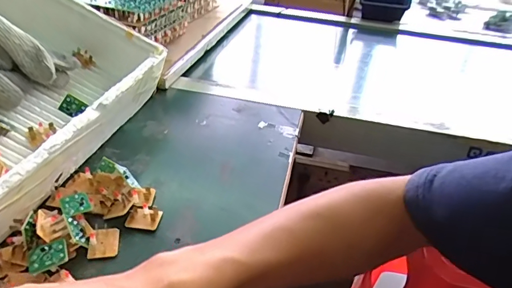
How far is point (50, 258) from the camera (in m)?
0.32
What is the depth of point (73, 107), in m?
0.47
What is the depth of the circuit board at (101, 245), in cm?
35.5
